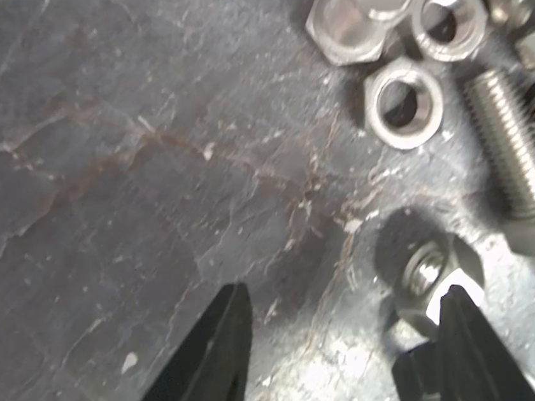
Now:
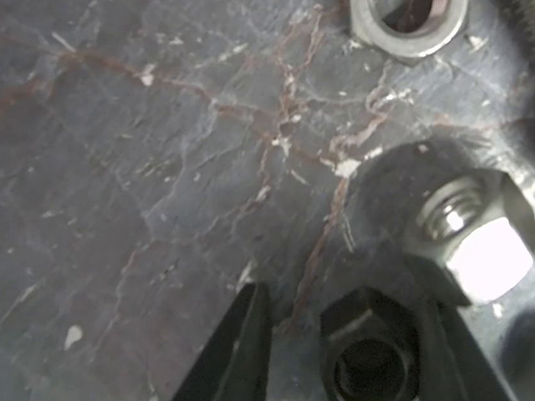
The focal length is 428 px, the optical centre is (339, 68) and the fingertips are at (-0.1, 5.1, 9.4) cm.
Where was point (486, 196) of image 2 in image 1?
[446, 256]
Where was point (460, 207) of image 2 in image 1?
[432, 262]
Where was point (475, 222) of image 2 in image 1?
[442, 275]
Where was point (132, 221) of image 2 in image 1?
[187, 265]
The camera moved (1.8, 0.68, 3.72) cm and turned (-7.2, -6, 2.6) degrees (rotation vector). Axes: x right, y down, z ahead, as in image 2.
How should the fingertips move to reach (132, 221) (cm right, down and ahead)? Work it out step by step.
In image 1: (187, 265)
Lens distortion: small
With the camera's turn undone = (187, 265) rotated by (7.2, 6, -2.6) degrees = (249, 204)
Shift in x = 249 - 132 = 117 px
Pixels from centre = 249 - 339 = -90 px
Depth = (focal length × move right - pixels from centre × move ahead) / shift = (428 × 1.8 - (-90) × 3.72) / 117 = (770.4 - (-334.8)) / 117 = 1105.2 / 117 = 9.4 cm
Right of the camera ≈ -4.6 cm
Down from the camera ≈ 3.2 cm
Offset = (right, down, depth) - fingertips = (-4.6, 3.2, 9.4) - (-0.1, 5.1, 9.4) = (-4.5, -1.9, 0.0) cm
Between the fingers? maybe
